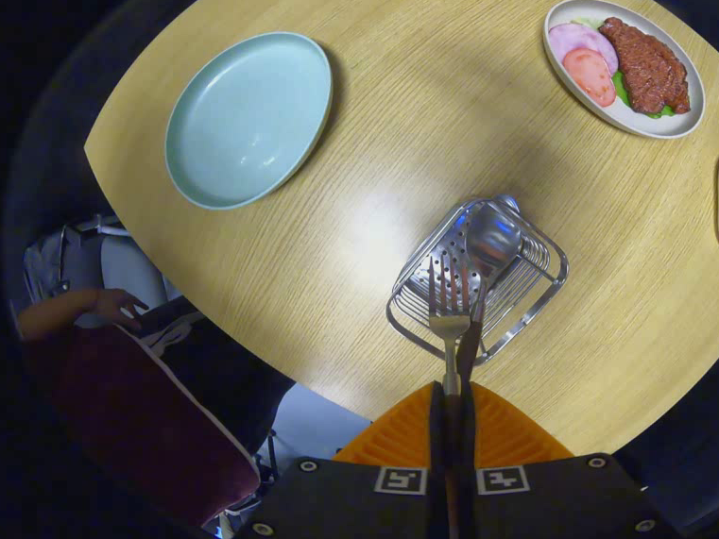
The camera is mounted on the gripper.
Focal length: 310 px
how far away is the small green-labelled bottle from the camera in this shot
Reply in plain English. This photo doesn't show any small green-labelled bottle.
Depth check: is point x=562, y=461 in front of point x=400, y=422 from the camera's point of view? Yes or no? Yes
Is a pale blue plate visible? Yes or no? Yes
